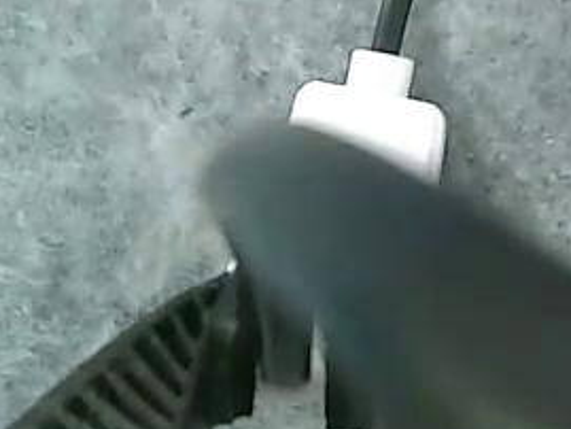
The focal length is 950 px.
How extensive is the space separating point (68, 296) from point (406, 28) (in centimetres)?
9.2

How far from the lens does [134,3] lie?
0.194 metres

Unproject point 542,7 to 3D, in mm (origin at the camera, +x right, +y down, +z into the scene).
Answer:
(48, -38, 173)

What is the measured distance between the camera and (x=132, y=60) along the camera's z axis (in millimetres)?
197

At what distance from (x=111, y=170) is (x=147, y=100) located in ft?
0.056

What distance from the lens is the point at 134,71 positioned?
19.7 centimetres

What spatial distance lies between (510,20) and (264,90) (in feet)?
0.165

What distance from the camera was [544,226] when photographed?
18.0 cm

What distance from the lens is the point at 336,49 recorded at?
0.607 feet

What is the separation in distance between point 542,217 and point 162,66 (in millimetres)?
82

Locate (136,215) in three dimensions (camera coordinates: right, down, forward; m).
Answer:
(-0.031, 0.000, 0.203)

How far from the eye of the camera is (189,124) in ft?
0.643

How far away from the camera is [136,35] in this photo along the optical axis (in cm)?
19.6

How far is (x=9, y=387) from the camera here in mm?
219

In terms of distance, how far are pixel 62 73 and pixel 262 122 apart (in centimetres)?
4.4

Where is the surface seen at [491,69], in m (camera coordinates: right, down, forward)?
(0.039, -0.027, 0.177)

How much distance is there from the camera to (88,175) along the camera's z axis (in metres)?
0.204
